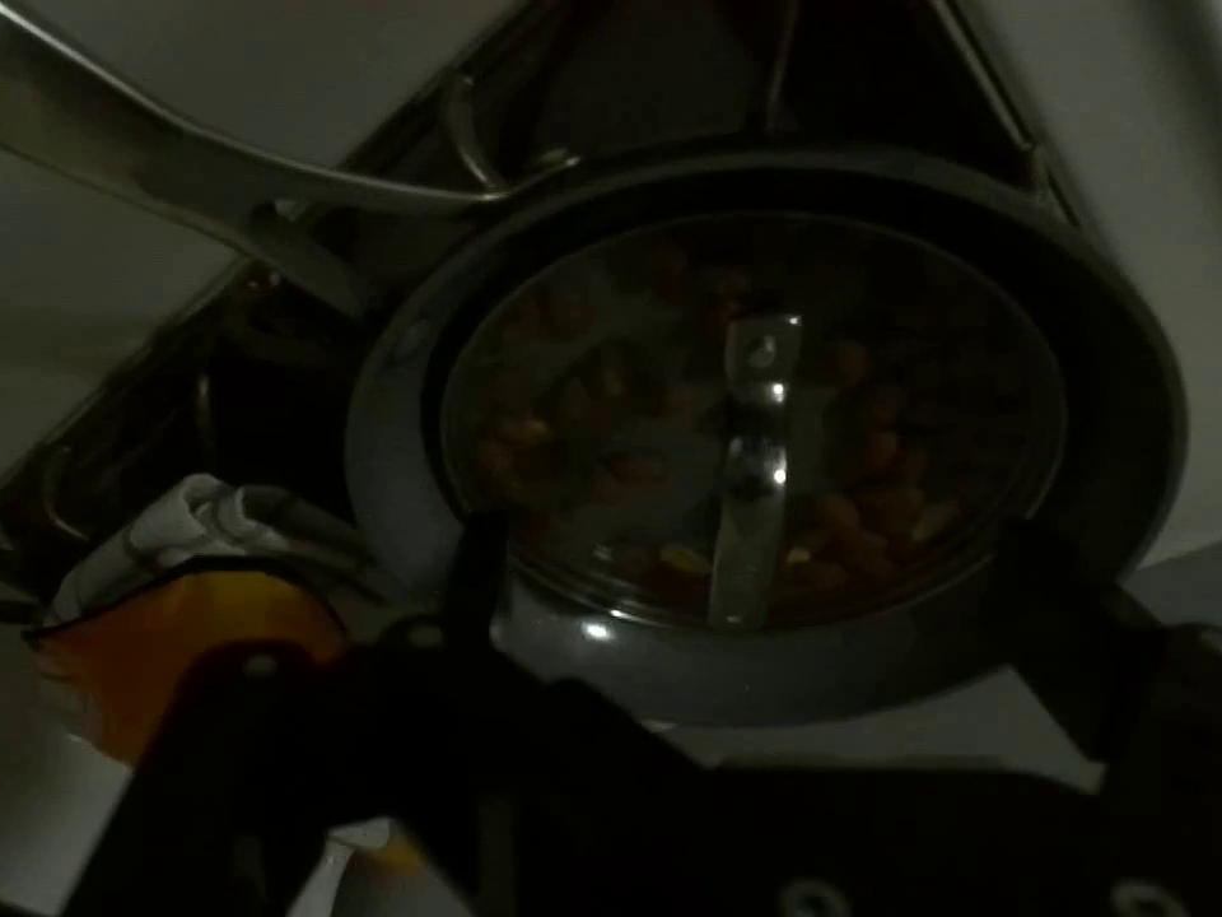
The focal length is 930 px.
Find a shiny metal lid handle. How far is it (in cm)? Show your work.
Pixel: (765, 335)
Endpoints: (723, 469), (786, 475)
Size in pixels = √((786 − 723)² + (475 − 469)²) = 63 px
Actual size ≈ 1.5 cm
Distance = focal length × actual size ÷ size in pixels = 930 × 1.5 ÷ 63 = 22.1 cm
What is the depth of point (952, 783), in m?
0.094
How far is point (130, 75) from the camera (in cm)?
25.6
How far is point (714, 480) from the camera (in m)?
0.271
